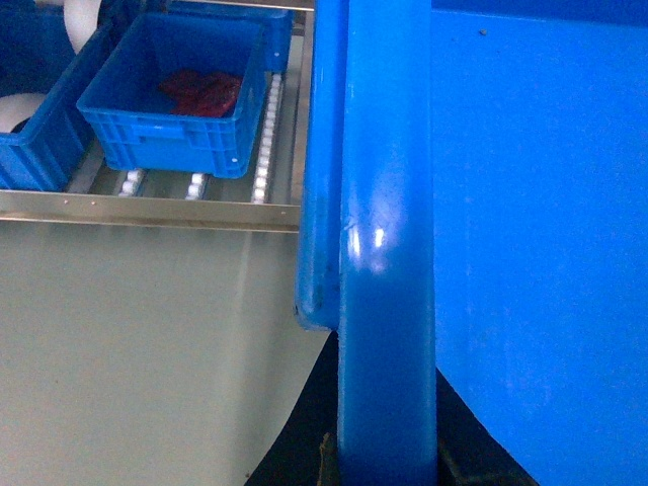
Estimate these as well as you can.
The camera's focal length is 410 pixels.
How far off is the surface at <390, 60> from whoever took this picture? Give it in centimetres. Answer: 7.3
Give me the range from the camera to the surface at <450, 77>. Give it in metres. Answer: 0.255
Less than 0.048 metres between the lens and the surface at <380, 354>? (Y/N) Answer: N
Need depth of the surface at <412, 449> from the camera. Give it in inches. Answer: 2.5
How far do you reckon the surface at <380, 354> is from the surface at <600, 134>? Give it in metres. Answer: 0.264
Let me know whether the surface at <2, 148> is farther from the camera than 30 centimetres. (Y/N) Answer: Y
